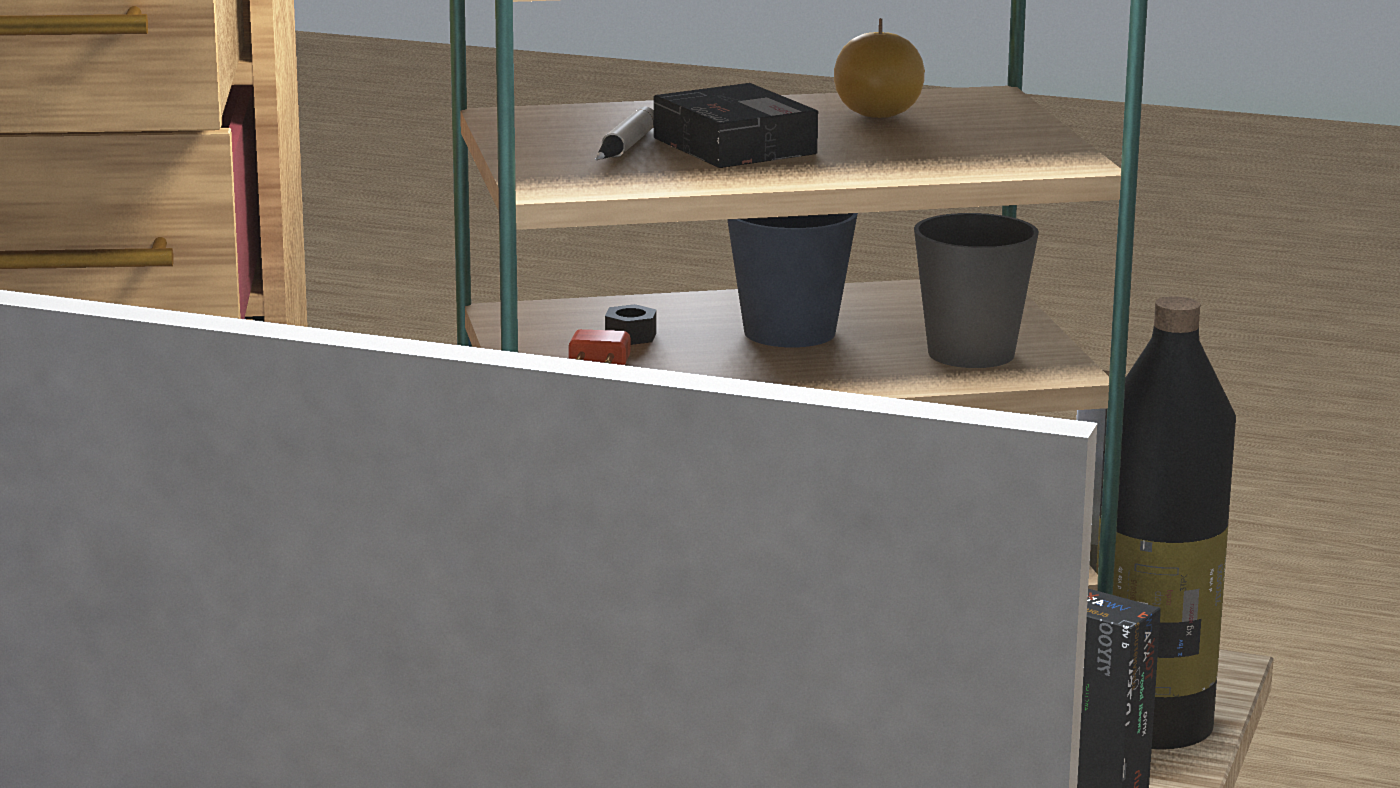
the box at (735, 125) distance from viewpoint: 181 centimeters
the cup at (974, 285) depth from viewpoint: 185 centimeters
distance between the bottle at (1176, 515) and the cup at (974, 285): 23 centimeters
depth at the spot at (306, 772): 147 centimeters
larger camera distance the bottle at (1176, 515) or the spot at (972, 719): The bottle at (1176, 515)
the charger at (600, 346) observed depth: 187 centimeters
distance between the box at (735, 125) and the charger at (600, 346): 17 centimeters
